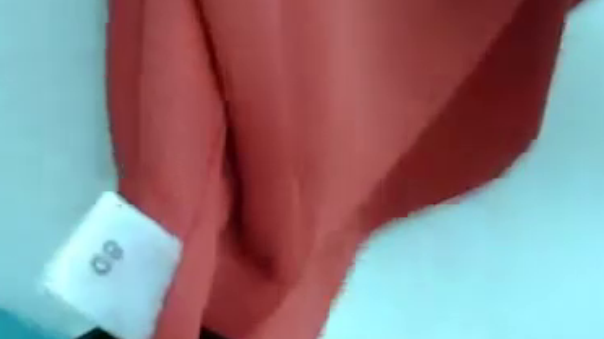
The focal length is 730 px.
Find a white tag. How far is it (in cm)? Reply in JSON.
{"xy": [114, 266], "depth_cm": 12.8}
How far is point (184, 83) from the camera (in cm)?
14.3
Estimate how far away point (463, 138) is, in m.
0.20
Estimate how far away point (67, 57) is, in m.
0.20
